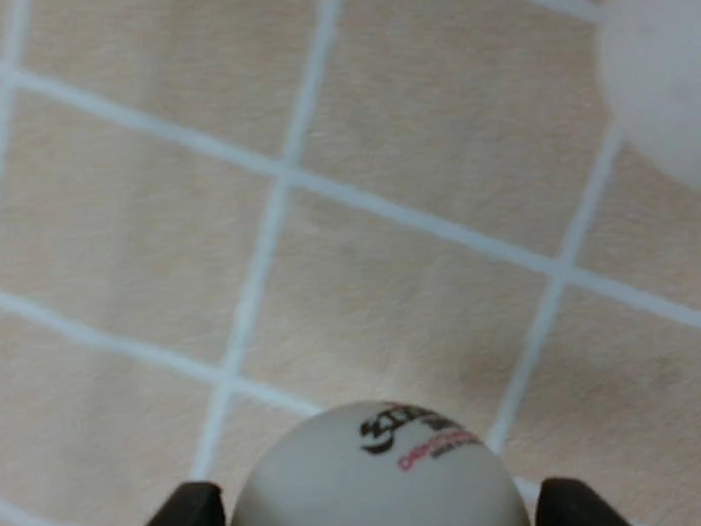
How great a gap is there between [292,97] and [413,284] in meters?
0.037

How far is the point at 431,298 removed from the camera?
15.3cm

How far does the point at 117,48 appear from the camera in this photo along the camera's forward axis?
14.9 cm

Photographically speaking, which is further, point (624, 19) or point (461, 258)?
point (461, 258)

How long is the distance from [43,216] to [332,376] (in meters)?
0.057

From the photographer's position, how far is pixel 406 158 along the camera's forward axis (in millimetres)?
149

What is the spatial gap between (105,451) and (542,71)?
10.1cm

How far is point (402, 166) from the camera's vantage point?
0.489 feet

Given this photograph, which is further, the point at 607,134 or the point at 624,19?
the point at 607,134

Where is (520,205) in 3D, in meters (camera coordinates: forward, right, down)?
(0.148, 0.028, -0.009)

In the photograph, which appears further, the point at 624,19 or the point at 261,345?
the point at 261,345

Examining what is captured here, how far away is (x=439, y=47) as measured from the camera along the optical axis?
0.475ft

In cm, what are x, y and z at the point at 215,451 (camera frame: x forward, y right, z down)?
(16.2, -2.5, 3.4)

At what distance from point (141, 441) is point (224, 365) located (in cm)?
2.2

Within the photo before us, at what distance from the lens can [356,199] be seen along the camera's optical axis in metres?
0.151

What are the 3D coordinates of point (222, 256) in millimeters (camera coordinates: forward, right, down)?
(154, -22, -1)

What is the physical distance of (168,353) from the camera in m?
0.159

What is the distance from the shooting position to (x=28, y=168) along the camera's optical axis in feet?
0.507

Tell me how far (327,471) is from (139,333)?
67 millimetres

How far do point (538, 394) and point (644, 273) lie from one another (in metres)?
0.027

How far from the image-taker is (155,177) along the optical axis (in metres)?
0.153
